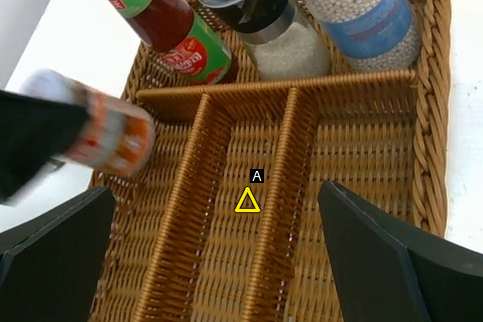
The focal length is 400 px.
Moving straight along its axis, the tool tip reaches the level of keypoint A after 100 millimetres.
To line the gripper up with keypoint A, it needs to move 22 millimetres right.
